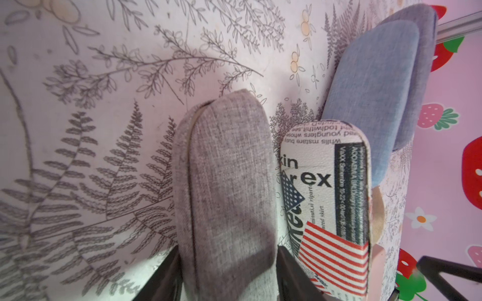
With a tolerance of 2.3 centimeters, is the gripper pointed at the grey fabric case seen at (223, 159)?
no
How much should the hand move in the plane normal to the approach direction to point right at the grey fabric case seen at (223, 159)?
left 0.6 centimeters, then up 5.0 centimeters
